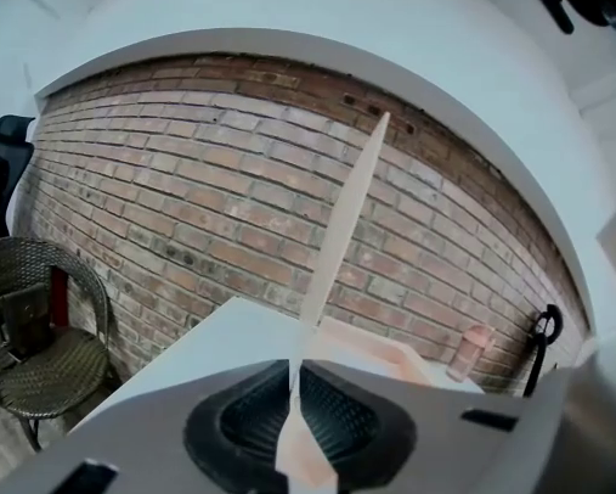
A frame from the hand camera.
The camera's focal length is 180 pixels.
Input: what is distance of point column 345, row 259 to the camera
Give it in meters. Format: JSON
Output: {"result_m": 0.459}
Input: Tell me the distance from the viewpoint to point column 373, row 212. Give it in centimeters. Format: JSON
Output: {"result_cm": 46.2}
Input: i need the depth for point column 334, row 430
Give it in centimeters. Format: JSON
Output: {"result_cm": 6.1}
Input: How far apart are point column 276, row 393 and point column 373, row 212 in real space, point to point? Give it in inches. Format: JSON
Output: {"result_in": 18.1}
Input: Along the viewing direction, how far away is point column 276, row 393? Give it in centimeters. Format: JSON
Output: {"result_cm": 7.7}
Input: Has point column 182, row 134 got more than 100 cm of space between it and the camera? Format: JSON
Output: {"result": false}
